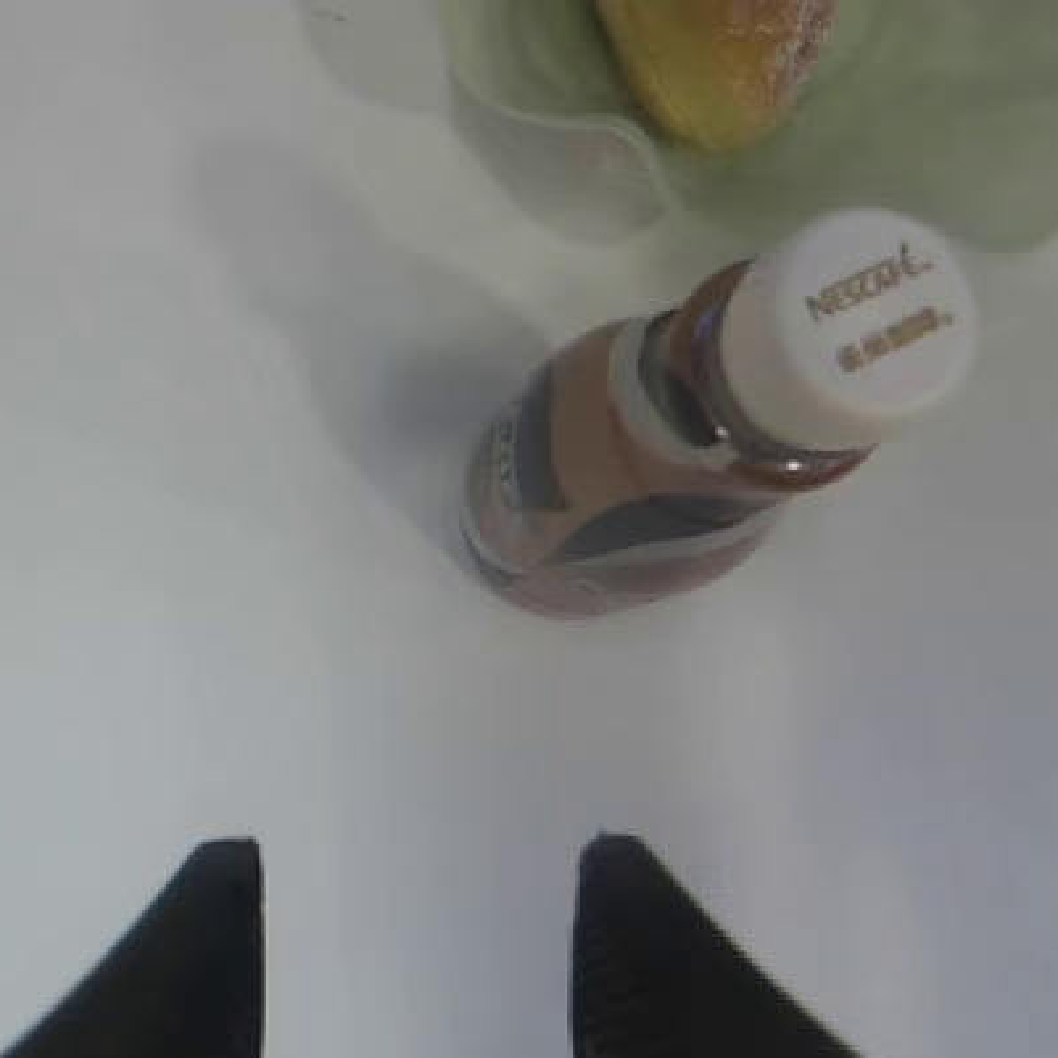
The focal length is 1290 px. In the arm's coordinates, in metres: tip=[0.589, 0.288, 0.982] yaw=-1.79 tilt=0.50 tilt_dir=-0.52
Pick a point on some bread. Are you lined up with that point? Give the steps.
Bread: at (713, 40)
Going straight down, the gripper lands at: (277, 807)
Error right in the picture ≈ 0.098 m
Error up in the picture ≈ 0.182 m
Picture right, in the arm's axes = (cos(yaw), sin(yaw)) = (cos(-1.79), sin(-1.79)) = (-0.217, -0.976)
Picture up, in the arm's axes = (-sin(yaw), cos(yaw)) = (0.976, -0.217)
Move = error right × picture right + error up × picture up = 0.098 × (-0.217, -0.976) + 0.182 × (0.976, -0.217) = (0.156, -0.135) m
New position = tip + move = (0.589, 0.288) + (0.156, -0.135) = (0.745, 0.153) m
Distance to move = √(0.156² + (-0.135)²) = 0.206 m
Lined up (within 0.02 m)? 0.206 ≥ 0.02, so no
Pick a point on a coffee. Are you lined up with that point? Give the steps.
Coffee: at (660, 476)
Going straight down, the gripper lands at: (277, 807)
Error right in the picture ≈ 0.059 m
Error up in the picture ≈ 0.063 m
Picture right, in the arm's axes = (cos(yaw), sin(yaw)) = (cos(-1.79), sin(-1.79)) = (-0.217, -0.976)
Picture up, in the arm's axes = (-sin(yaw), cos(yaw)) = (0.976, -0.217)
Move = error right × picture right + error up × picture up = 0.059 × (-0.217, -0.976) + 0.063 × (0.976, -0.217) = (0.049, -0.071) m
New position = tip + move = (0.589, 0.288) + (0.049, -0.071) = (0.638, 0.217) m
Distance to move = √(0.049² + (-0.071)²) = 0.086 m
Lined up (within 0.02 m)? 0.086 ≥ 0.02, so no
